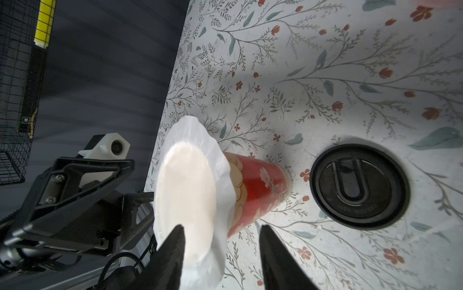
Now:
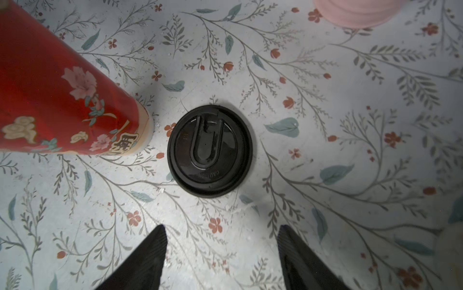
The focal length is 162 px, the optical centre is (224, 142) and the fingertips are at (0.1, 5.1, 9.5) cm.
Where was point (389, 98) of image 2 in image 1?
out of view
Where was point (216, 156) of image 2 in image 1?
[367, 191]
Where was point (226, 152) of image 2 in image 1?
[376, 186]
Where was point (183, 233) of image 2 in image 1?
[358, 265]
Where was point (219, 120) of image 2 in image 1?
[356, 160]
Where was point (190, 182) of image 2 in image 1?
[349, 218]
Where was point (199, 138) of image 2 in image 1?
[341, 179]
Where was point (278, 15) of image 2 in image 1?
[371, 37]
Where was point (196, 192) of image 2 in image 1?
[357, 225]
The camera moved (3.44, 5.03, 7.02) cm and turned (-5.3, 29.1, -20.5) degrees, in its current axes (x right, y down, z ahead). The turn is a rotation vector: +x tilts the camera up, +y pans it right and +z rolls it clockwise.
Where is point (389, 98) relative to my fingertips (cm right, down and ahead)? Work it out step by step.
Same point in image 1: out of view, so can't triangulate
Depth ≈ 16.0 cm
Right of the camera ≈ 16.4 cm
Down from the camera ≈ -4.0 cm
Offset = (right, down, depth) - fingertips = (16.4, -4.0, 16.0) - (0.1, 5.1, 9.5) = (16.3, -9.1, 6.5) cm
Is that point where the fingertips would close? no
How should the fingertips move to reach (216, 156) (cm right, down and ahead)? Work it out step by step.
Same point in image 1: (367, 191)
Lens distortion: small
Corrected for the turn = (367, 191) rotated by (5.3, -29.1, 20.5) degrees = (243, 190)
Shift in y = 190 - 156 = 34 px
Pixels from centre = 190 - 142 = 48 px
Depth = (focal length * move down - pixels from centre * move ahead) / shift = (162 * 5.03 - 48 * 7.02) / 34 = (814.86 - 336.96) / 34 = 477.9 / 34 = 14.1 cm
Right of the camera = (x - centre x) * depth / focal length = (216 - 224) * 14.1 / 162 = -0.7 cm
Down from the camera = (y - centre y) * depth / focal length = (156 - 142) * 14.1 / 162 = 1.2 cm
Offset = (right, down, depth) - fingertips = (-0.7, 1.2, 14.1) - (0.1, 5.1, 9.5) = (-0.8, -3.9, 4.6) cm
Is that point where the fingertips would close? no
